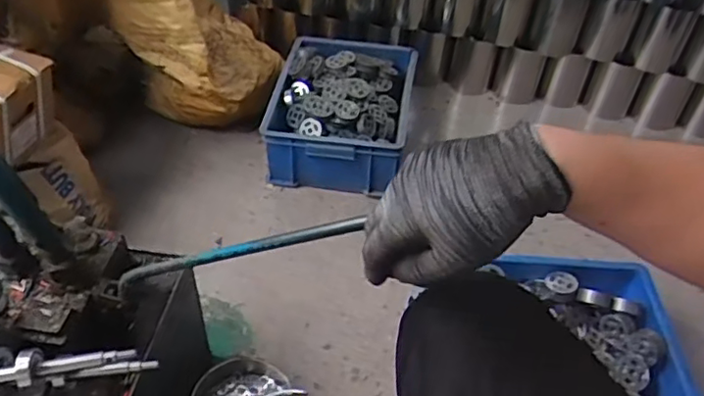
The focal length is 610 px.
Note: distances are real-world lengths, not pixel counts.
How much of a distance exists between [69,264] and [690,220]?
1.937 feet

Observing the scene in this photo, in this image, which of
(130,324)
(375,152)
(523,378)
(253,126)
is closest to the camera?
(523,378)

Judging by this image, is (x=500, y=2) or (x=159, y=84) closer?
(x=159, y=84)

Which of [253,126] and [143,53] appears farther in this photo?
[253,126]

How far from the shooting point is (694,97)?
159.4cm

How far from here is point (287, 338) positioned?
1071 millimetres

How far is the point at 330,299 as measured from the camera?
111.4 cm

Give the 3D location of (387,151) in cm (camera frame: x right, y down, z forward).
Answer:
(7.5, -9.8, 128.1)

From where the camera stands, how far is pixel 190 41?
1.222m

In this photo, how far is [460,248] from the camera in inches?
15.56

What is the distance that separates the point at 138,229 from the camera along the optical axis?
47.95 inches

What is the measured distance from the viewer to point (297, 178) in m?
1.327

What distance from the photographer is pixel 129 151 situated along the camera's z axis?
134.9 centimetres

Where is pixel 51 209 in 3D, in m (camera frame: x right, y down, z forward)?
(-0.539, 0.020, 1.090)

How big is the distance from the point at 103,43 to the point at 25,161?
1.495ft

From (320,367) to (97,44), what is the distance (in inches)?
36.00

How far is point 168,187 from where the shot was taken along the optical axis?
1.300 m

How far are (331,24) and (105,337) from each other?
3.534 feet

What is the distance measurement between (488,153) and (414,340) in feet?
0.618

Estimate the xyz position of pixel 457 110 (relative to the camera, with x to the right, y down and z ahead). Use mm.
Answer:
(297, -247, 1711)

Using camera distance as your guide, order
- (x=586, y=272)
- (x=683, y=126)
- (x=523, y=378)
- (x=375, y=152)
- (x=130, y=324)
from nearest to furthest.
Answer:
(x=523, y=378) < (x=130, y=324) < (x=586, y=272) < (x=375, y=152) < (x=683, y=126)

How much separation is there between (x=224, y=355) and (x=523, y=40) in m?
1.126

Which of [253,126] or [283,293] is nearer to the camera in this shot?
[283,293]
